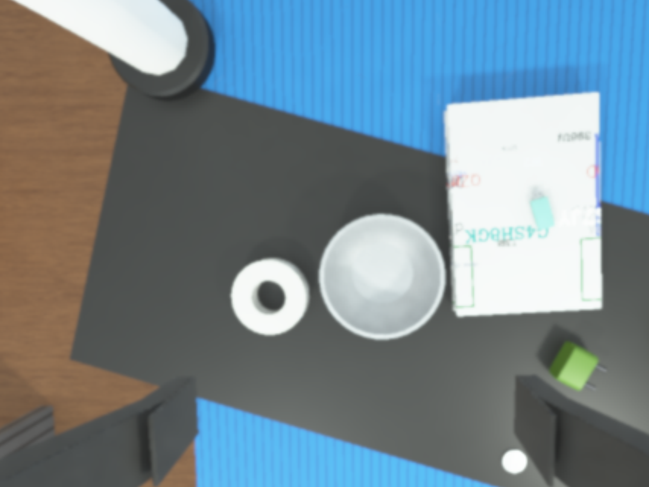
1. Less than 20 cm from the camera: is that where the book at <502, 213> is? (yes/no)
No.
2. Less than 60 cm from the camera: is that where the bowl at <382, 276> is? (yes/no)
Yes.
3. Less than 93 cm from the camera: is that where the coin at <514, 461> is? (yes/no)
Yes.
